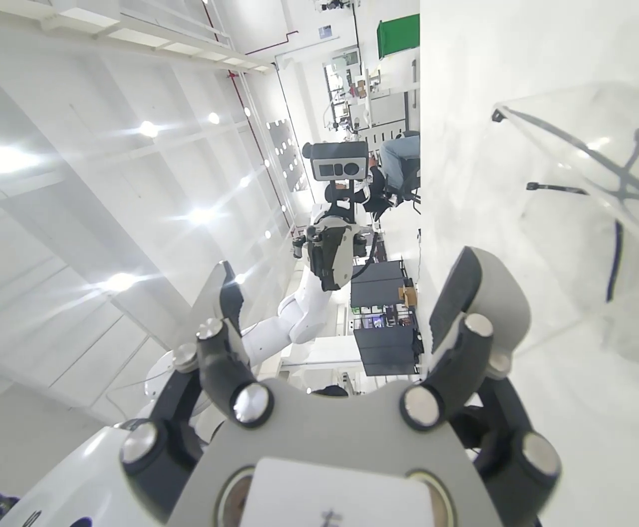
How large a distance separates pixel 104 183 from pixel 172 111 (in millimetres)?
1928

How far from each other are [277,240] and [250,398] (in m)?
6.975

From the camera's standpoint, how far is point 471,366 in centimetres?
6.3

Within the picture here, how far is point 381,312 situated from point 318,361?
196.9 centimetres

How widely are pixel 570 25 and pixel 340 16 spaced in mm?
6272

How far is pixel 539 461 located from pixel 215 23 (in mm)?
7472

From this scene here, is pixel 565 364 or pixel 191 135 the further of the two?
pixel 191 135

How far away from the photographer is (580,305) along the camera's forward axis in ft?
0.373

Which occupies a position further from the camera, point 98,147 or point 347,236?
point 98,147

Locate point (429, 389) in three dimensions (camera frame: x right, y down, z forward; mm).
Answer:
(25, 39, 61)

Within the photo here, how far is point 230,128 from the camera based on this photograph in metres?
5.385

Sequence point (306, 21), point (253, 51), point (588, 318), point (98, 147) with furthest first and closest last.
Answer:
point (253, 51) → point (306, 21) → point (98, 147) → point (588, 318)

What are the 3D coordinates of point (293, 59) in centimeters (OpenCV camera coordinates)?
(-106.0, -438.4, 520.3)

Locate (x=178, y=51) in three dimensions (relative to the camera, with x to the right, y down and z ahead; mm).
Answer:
(-3169, -3868, 4418)

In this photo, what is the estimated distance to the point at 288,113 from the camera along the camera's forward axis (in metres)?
5.865

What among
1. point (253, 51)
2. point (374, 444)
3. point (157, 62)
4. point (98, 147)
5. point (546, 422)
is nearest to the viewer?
point (374, 444)

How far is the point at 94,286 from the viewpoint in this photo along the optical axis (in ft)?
11.273

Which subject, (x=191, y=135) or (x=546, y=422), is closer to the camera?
(x=546, y=422)

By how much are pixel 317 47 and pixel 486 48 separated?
639.1 cm

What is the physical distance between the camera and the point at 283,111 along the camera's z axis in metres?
5.950

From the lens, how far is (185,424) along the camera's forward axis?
0.219 feet

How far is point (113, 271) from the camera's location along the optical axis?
11.930ft

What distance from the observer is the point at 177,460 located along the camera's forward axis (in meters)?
0.058
